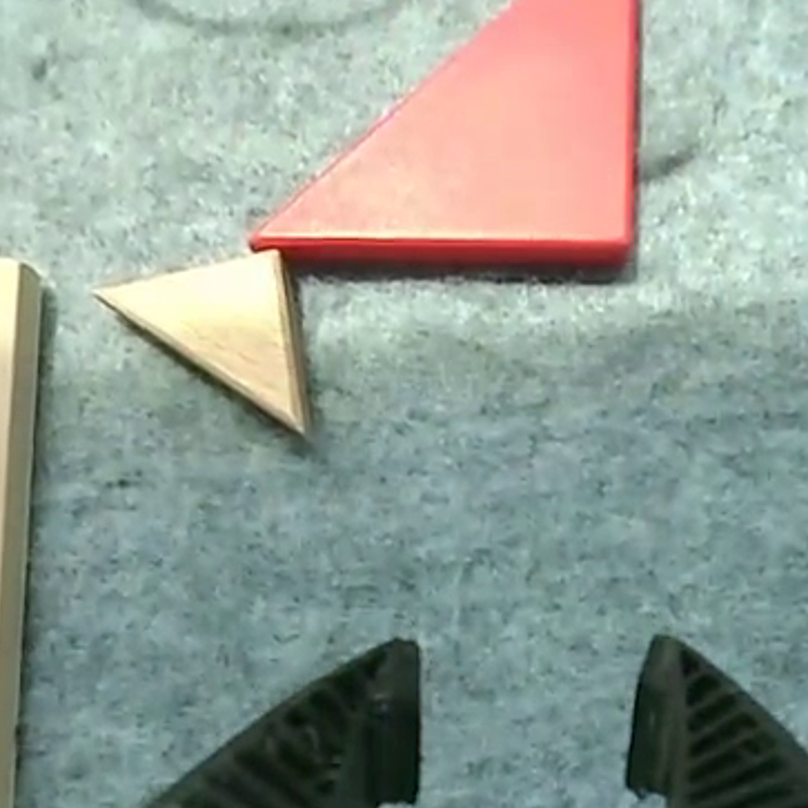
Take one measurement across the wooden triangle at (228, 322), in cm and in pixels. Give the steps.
Actual size ≈ 2.4 cm
Endpoints: (198, 366), (276, 252)
Size in the image = √((276 − 198)² + (366 − 252)²) = 138 px
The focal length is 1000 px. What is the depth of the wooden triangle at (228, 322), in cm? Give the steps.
Distance from the camera = focal length × actual size / size in the image = 1000 × 2.4 / 138 = 17.4 cm
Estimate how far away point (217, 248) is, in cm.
19.0
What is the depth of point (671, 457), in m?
0.176
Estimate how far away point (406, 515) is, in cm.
17.8
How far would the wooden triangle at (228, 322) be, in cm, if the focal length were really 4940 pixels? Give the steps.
Distance from the camera = focal length × actual size / size in the image = 4940 × 2.4 / 138 = 85.9 cm
